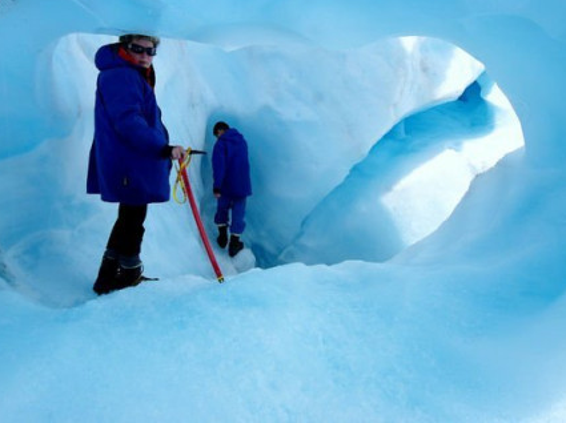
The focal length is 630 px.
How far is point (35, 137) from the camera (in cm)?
444.1
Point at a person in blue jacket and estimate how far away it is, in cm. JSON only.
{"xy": [127, 152], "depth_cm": 366.2}
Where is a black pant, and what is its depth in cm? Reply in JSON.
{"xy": [128, 230], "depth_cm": 379.9}
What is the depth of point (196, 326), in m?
2.969
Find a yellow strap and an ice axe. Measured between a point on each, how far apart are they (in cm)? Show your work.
Yellow strap: at (181, 178), depth ~ 479.3 cm
Ice axe: at (195, 206), depth ~ 460.0 cm
Offset in the image plane ~ 23.0 cm
Depth offset = 479.3 - 460.0 = 19.3 cm
Straight-line distance = sqrt(offset in the image plane**2 + depth offset**2) = sqrt(23.0**2 + 19.3**2) = 30.0 cm
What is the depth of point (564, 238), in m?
2.988
